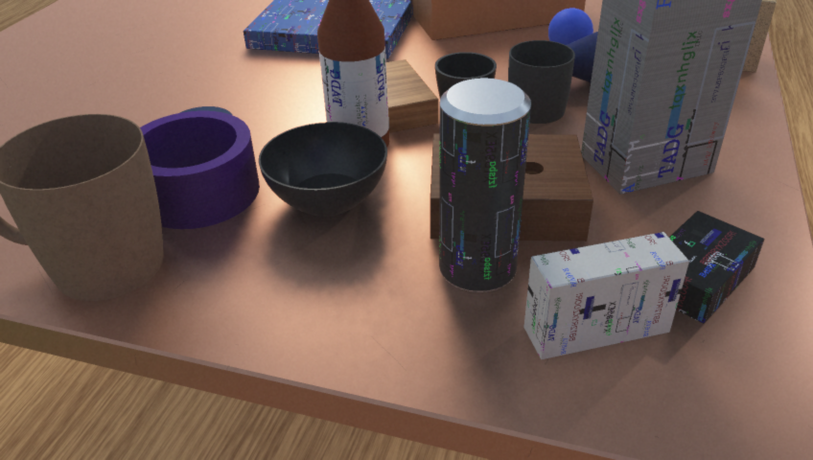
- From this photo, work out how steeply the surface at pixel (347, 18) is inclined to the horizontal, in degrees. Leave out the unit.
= 65
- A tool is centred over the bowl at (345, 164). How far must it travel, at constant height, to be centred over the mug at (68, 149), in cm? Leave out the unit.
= 17
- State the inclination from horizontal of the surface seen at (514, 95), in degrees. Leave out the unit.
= 0
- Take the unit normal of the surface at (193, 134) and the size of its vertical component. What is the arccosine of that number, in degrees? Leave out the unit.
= 90
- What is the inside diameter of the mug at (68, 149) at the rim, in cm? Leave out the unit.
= 9
